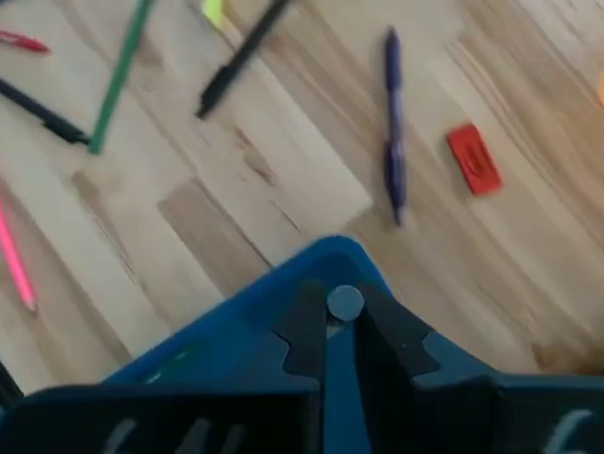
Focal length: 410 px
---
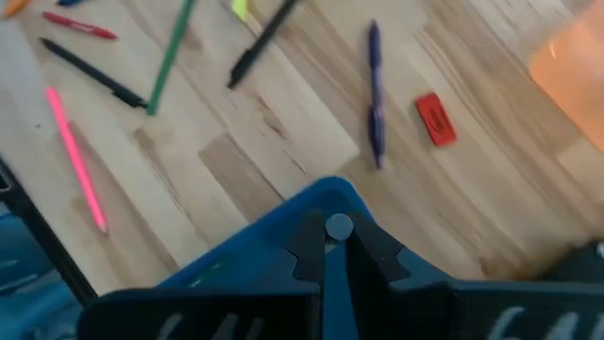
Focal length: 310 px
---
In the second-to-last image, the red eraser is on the right.
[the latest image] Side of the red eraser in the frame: right.
